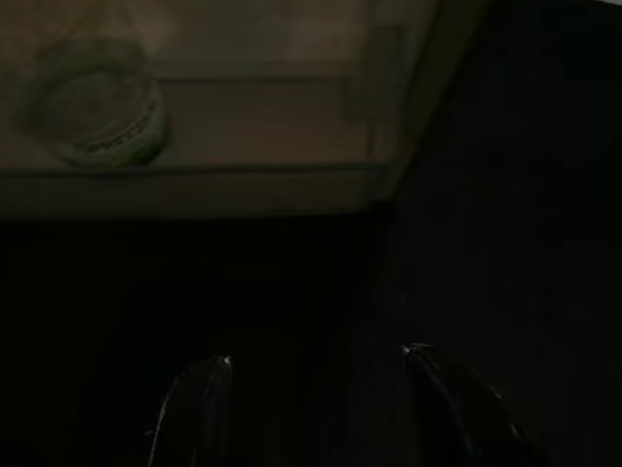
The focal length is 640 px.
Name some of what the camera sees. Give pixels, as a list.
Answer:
- bottle (85, 91)

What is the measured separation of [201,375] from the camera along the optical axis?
9.1 cm

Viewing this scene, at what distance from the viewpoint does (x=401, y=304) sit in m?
0.681

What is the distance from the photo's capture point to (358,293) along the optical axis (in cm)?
67.6

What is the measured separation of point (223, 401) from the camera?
0.292 feet

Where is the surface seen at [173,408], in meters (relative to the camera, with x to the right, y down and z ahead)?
(-0.018, 0.023, 0.081)

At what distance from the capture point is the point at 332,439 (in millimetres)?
638

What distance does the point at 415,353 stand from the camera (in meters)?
0.096

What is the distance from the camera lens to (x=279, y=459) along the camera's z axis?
2.067 ft

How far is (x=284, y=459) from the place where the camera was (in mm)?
630
